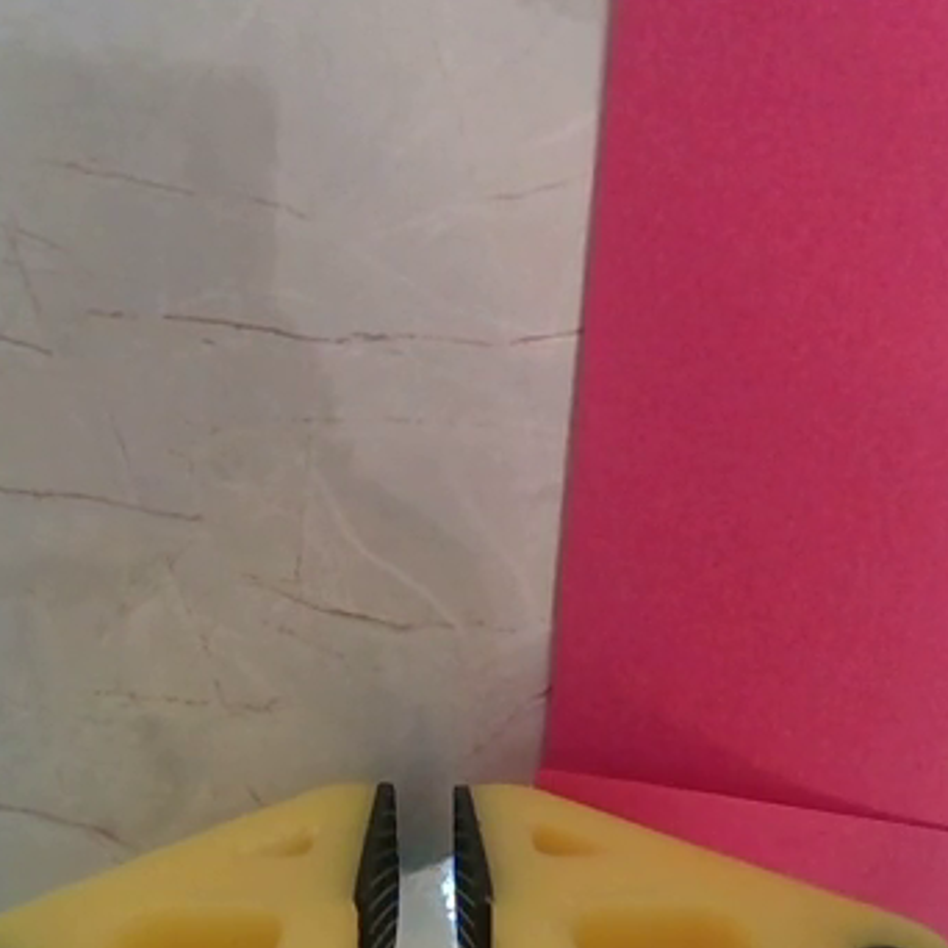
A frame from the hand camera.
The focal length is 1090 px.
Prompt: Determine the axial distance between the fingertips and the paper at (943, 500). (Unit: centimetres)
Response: 1.6

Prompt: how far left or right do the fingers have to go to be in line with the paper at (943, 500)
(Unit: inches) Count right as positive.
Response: 1.8

